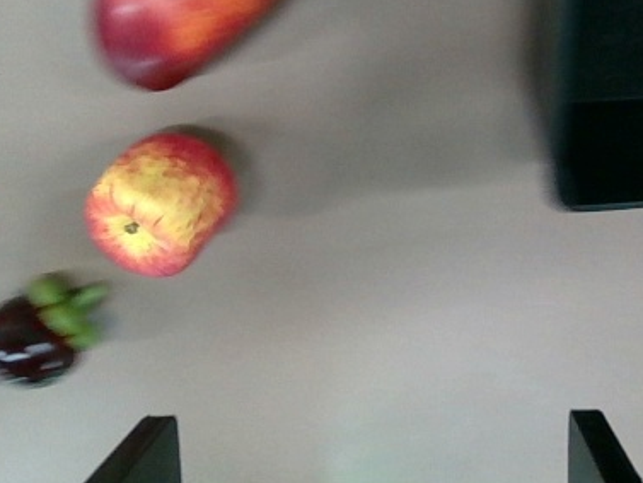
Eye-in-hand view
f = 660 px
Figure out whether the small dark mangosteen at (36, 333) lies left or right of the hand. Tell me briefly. Left!
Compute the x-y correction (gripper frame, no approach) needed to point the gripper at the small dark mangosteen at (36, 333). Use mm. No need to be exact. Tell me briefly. Go 223 mm to the left and 53 mm down.
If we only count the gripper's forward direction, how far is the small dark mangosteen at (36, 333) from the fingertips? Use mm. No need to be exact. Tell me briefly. 230 mm or so.
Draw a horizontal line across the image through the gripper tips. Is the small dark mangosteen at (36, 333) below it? No.
